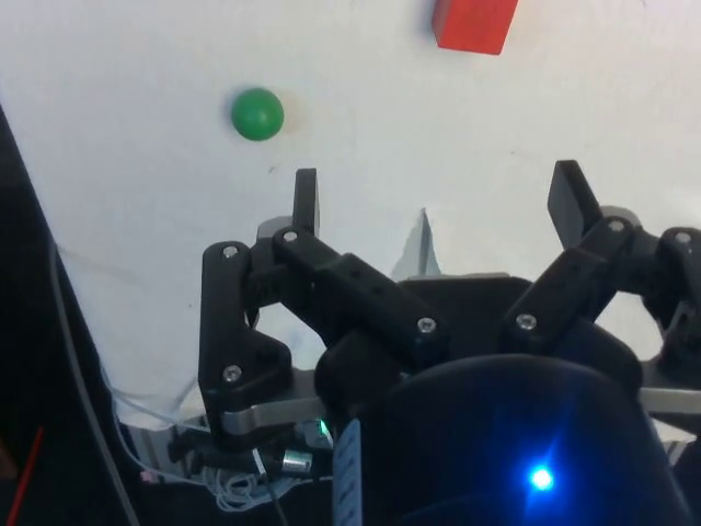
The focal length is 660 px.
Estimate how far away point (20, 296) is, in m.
1.296
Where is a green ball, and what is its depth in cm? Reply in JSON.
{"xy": [256, 110], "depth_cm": 54.8}
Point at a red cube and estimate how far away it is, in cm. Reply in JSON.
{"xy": [466, 24], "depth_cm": 49.4}
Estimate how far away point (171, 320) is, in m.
0.769
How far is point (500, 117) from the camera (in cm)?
60.3
